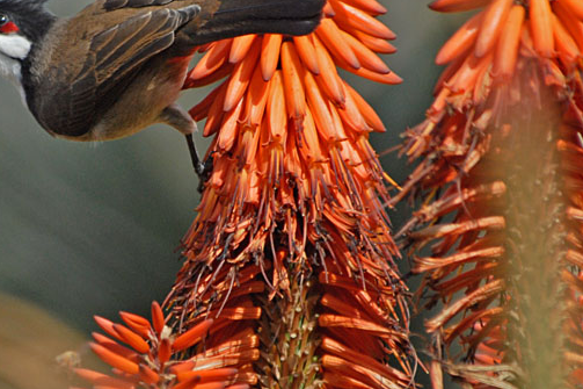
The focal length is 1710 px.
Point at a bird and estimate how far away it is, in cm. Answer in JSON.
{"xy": [132, 47], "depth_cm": 76.8}
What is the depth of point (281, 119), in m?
0.522
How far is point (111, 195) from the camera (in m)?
0.834
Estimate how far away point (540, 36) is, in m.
0.472
